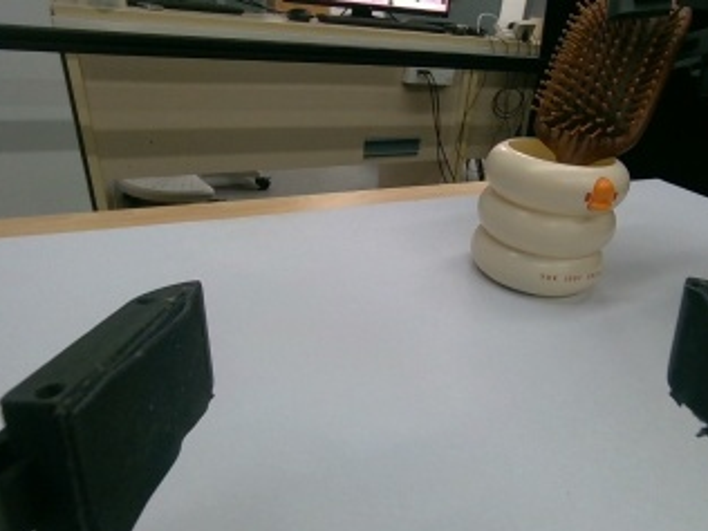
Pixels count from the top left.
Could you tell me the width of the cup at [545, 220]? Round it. ~10 cm
